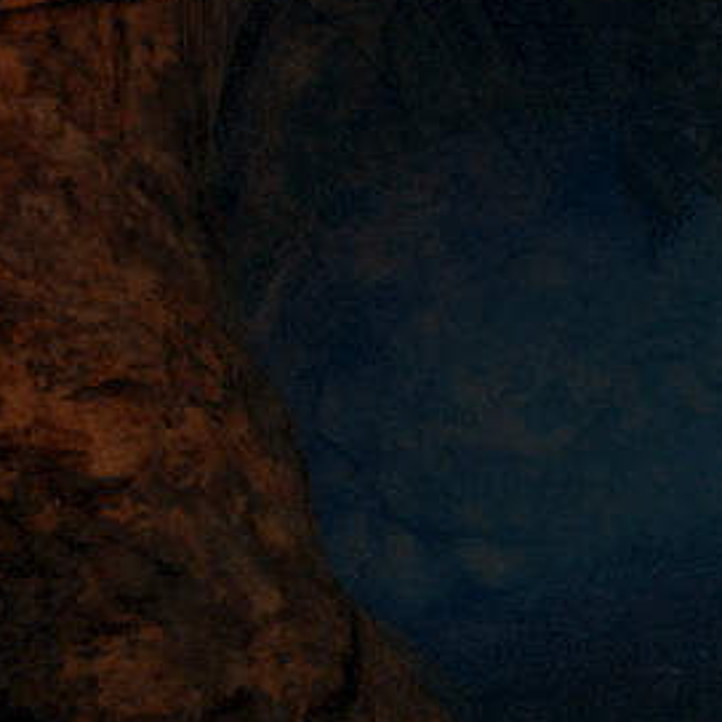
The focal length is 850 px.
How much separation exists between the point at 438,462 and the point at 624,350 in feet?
10.4

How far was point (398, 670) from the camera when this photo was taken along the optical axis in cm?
280

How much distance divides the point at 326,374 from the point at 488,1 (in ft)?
18.5

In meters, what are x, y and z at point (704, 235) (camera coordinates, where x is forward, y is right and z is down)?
(12.24, 5.17, -1.89)

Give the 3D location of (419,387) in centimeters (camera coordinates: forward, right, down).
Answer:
(1158, 84, 33)

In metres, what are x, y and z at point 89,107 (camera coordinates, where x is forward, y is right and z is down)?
(2.74, -0.84, -0.80)

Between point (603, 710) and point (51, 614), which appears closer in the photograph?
point (51, 614)

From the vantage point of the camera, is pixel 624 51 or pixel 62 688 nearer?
pixel 62 688

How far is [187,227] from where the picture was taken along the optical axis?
118 inches

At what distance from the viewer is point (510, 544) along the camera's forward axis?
11353mm

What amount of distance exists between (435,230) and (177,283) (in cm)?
739

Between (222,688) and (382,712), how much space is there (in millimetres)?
534

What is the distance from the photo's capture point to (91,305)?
8.48 feet

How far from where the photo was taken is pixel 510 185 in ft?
31.5

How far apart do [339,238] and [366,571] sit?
4.69 metres

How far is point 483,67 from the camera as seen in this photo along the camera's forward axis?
7164mm

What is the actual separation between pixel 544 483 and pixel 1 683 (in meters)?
9.96

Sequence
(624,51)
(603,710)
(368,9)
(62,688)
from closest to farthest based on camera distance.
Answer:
(62,688)
(603,710)
(368,9)
(624,51)

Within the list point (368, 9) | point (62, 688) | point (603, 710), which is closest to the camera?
point (62, 688)

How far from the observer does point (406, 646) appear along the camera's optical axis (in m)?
5.88

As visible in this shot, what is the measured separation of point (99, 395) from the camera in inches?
99.0

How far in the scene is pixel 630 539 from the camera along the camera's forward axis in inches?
425

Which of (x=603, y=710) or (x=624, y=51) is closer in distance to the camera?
(x=603, y=710)
